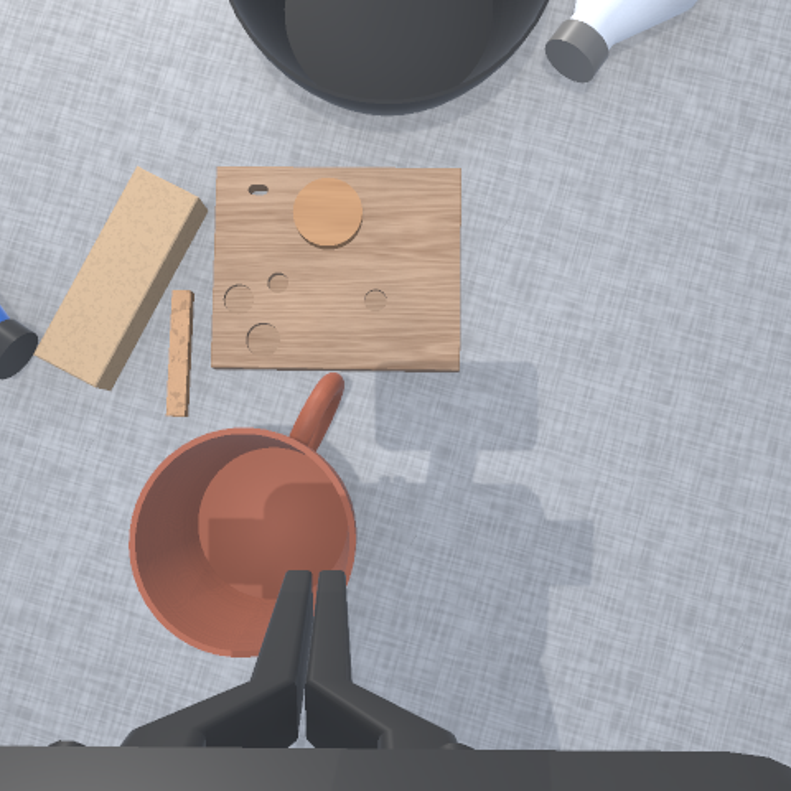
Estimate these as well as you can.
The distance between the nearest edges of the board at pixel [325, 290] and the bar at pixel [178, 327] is 13 millimetres.
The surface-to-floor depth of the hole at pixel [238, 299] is 4 millimetres.
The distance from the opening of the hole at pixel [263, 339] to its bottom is 5 millimetres.
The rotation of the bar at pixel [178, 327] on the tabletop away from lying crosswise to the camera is 88 deg.
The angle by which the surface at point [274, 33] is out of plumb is 23 deg.
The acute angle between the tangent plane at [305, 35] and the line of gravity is 90 deg.
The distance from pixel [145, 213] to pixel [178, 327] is 62 millimetres.
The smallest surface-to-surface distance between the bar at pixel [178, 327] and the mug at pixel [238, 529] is 31 millimetres.
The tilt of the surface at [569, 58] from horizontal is 90 deg.
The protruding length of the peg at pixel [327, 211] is 8 millimetres.
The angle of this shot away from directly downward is 4 deg.
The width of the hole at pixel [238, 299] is 16 millimetres.
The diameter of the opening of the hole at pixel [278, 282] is 11 millimetres.
